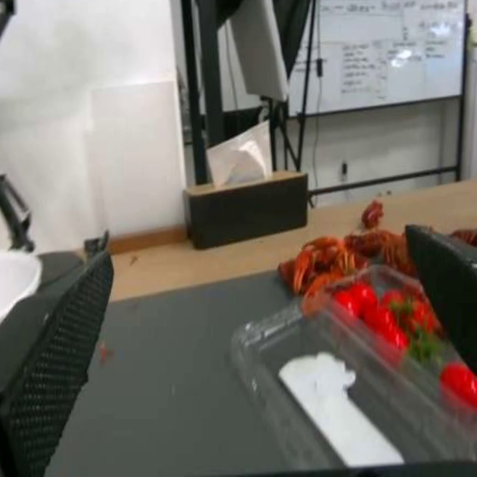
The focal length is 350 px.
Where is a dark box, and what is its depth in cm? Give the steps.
Location: (235, 213)
Endpoints: (187, 219), (306, 198)
Span in the image = √((306 − 187)² + (219 − 198)²) = 121 px
Real span ≈ 22.4 cm
Depth = focal length × real span ÷ span in the image = 350 × 22.4 ÷ 121 = 64.8 cm
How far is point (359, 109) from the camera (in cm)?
263.6
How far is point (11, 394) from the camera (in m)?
0.070
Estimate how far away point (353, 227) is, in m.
0.644
